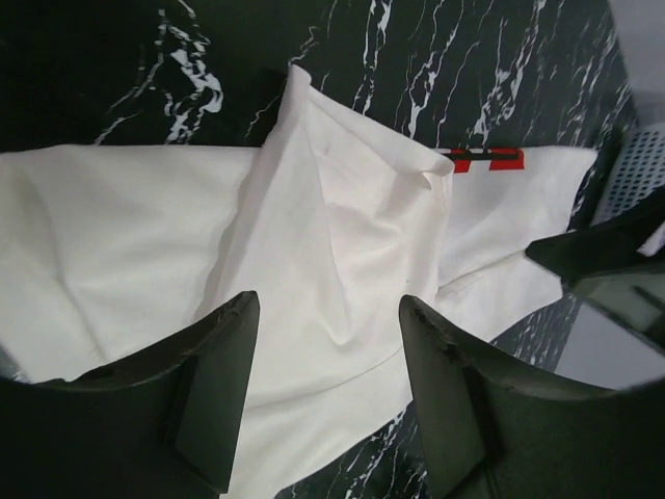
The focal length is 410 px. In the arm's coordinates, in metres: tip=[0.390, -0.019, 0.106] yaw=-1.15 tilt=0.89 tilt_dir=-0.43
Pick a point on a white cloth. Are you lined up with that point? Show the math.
White cloth: at (126, 241)
Where the gripper would land if lowered vertically: (213, 248)
Error right in the picture ≈ -0.043 m
Error up in the picture ≈ 0.012 m
Picture right, in the arm's axes = (cos(yaw), sin(yaw)) = (cos(-1.15), sin(-1.15)) = (0.408, -0.913)
Picture up, in the arm's axes = (-sin(yaw), cos(yaw)) = (0.913, 0.408)
Move = error right × picture right + error up × picture up = -0.043 × (0.408, -0.913) + 0.012 × (0.913, 0.408) = (-0.007, 0.044) m
Goal = tip + move = (0.390, -0.019) + (-0.007, 0.044) = (0.383, 0.025) m
Length of the move = √((-0.007)² + 0.044²) = 0.045 m
Lined up (within 0.02 m)? 0.045 ≥ 0.02, so no
